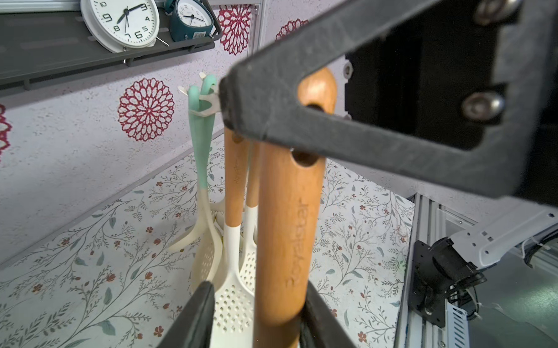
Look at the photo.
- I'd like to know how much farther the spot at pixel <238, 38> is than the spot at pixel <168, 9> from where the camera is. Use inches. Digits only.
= 11.2
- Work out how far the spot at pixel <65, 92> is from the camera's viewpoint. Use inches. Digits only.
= 14.4
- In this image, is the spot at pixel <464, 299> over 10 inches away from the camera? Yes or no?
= Yes
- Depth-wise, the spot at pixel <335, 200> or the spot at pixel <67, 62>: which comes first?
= spot at pixel <67, 62>
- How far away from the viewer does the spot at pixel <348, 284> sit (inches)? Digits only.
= 19.8
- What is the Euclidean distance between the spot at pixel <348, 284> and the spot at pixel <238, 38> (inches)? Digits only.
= 29.7
